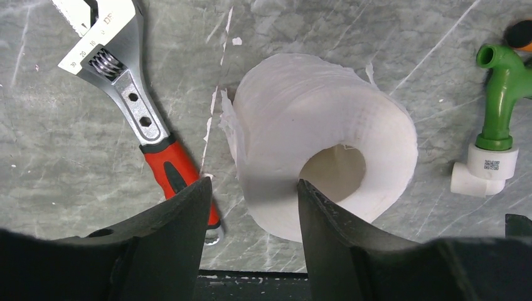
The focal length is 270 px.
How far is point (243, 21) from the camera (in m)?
0.198
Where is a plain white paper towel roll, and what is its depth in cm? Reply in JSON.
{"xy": [305, 110], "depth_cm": 12.8}
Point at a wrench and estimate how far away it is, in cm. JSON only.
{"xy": [102, 59], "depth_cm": 18.3}
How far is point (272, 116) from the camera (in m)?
0.133
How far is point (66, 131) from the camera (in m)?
0.215
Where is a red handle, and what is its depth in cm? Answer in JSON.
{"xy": [176, 174], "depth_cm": 23.2}
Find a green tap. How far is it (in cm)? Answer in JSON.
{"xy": [509, 88], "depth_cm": 23.6}
